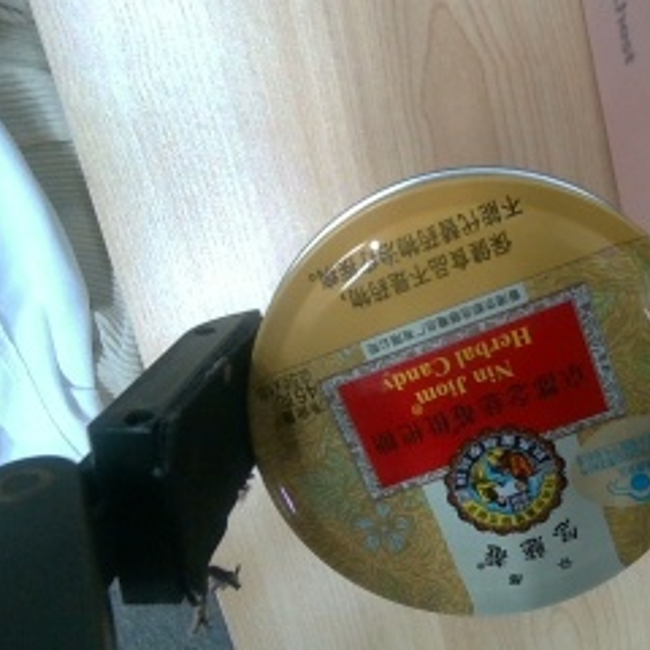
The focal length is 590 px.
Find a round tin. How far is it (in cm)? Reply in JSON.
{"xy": [483, 375], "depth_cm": 7.9}
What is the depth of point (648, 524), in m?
0.084
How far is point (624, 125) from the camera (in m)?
0.180
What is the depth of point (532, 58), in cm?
19.5
